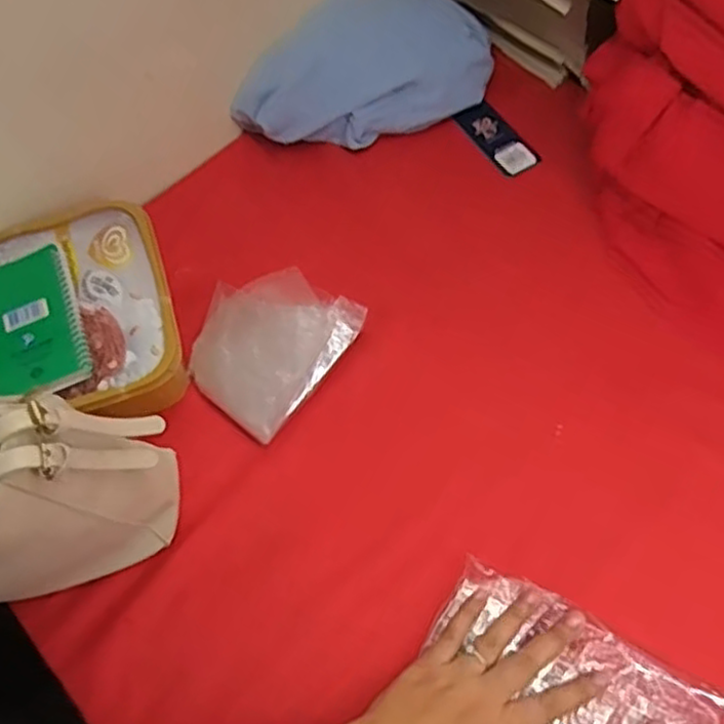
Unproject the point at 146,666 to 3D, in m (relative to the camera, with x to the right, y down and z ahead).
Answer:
(-0.165, 0.233, 0.549)

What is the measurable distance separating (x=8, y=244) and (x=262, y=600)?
0.397m

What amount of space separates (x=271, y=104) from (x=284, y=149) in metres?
0.053

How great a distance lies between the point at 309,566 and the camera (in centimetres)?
58.1

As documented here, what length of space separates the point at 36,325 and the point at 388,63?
43.5 centimetres

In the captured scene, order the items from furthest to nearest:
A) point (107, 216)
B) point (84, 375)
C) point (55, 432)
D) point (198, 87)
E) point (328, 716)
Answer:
1. point (198, 87)
2. point (107, 216)
3. point (84, 375)
4. point (328, 716)
5. point (55, 432)

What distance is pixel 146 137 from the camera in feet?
2.431

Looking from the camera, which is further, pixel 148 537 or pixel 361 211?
pixel 361 211

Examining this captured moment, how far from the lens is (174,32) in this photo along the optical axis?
0.706 meters

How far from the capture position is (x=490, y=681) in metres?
0.508

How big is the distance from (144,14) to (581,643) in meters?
0.671

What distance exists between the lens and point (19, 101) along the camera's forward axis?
635mm

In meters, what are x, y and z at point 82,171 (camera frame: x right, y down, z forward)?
(-0.275, -0.187, 0.710)

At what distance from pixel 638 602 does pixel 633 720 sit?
89 mm

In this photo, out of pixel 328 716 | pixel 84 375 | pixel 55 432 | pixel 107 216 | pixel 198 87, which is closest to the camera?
pixel 55 432

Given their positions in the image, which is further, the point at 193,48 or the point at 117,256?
the point at 193,48

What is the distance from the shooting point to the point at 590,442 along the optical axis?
612mm

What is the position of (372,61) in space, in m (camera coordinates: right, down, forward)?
(0.011, -0.313, 0.744)

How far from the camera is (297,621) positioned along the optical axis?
0.563 metres

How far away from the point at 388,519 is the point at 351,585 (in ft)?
0.200

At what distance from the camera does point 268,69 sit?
76.3 centimetres

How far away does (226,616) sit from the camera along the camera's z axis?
1.860 feet
